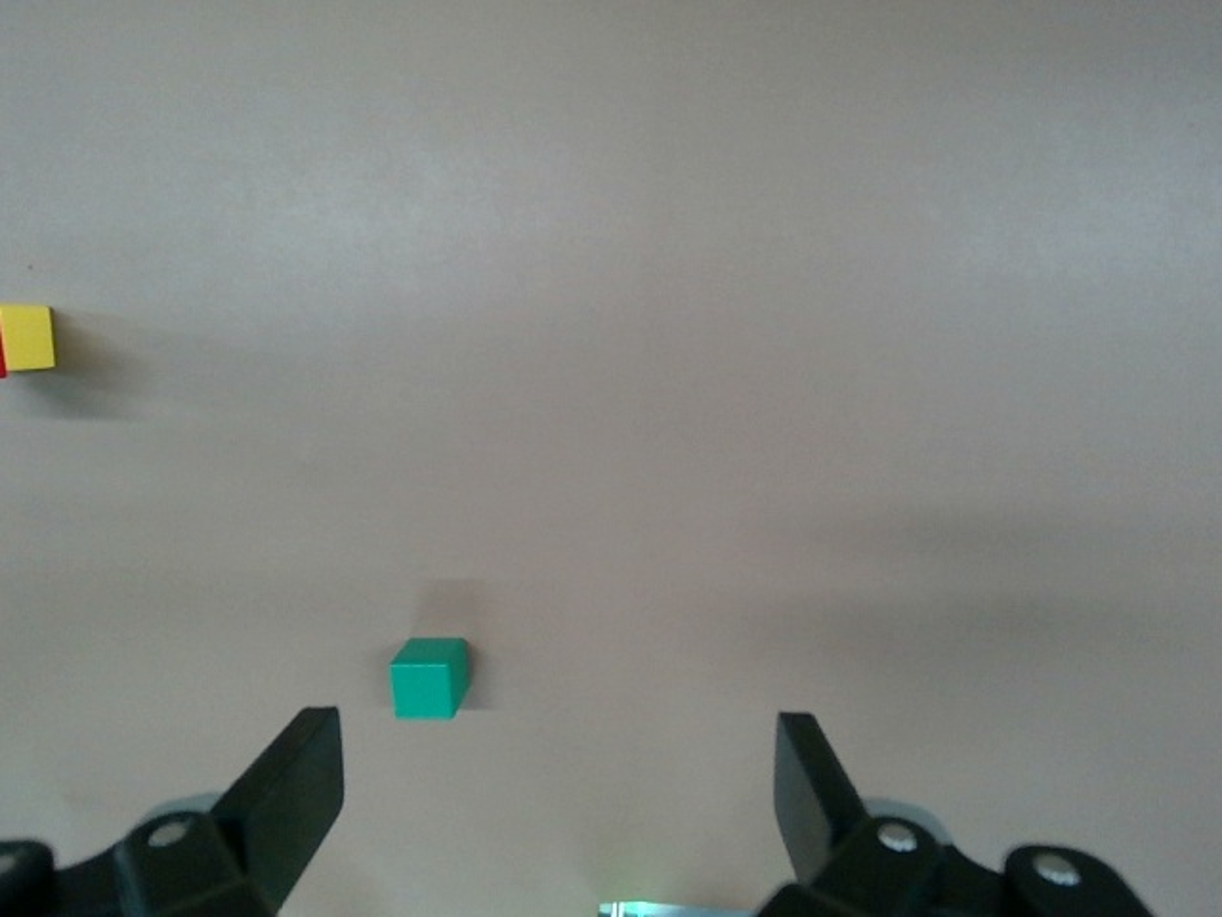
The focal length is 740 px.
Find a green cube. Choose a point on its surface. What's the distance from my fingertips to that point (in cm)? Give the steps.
Where the fingertips would meet: pixel (567, 730), depth ≈ 16.4 cm
Green cube: pixel (430, 677), depth ≈ 58.7 cm
Forward = object depth − fingertip depth = 58.7 − 16.4 = 42.3 cm
Right of the fingertips ≈ -13.7 cm
Down from the fingertips ≈ 11.2 cm
Distance = √(forward² + right² + down²) = √(42.3² + (-13.7)² + 11.2²) = 45.9 cm
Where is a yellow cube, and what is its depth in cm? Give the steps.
Position in the image: (27, 342)
Edges: (27, 304), (27, 369)
Size in pixels = 369 − 304 = 65 px
Physical size ≈ 5.2 cm
Distance = focal length × physical size / size in pixels = 740 × 5.2 / 65 = 59.2 cm
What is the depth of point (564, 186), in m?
0.563
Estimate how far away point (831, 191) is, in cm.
55.4
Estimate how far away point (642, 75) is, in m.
0.544
